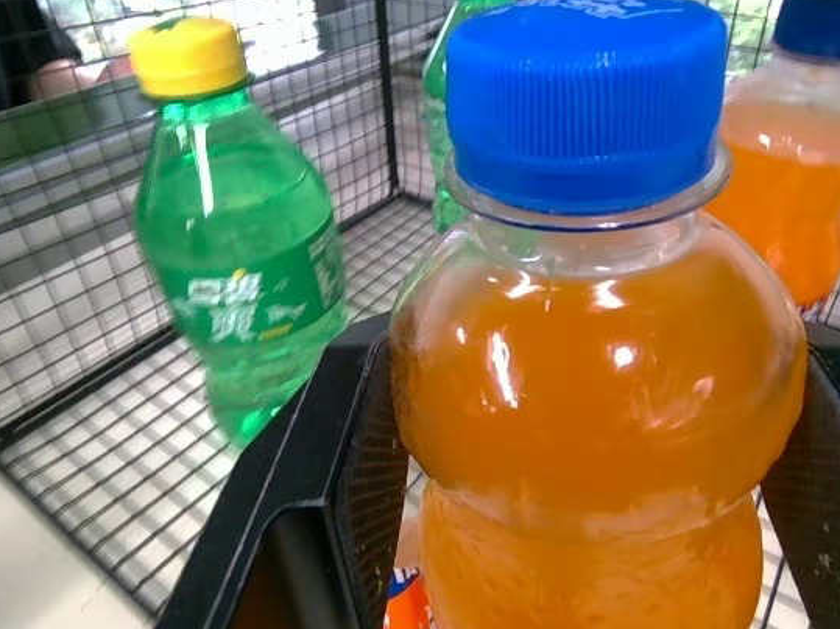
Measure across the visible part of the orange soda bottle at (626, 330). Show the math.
Actual size ≈ 5.1 cm
Endpoints: (390, 330), (803, 330)
Size in the image = 803 - 390 = 413 px
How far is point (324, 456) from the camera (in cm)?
6.5
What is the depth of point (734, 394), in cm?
6.7
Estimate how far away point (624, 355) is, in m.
0.066
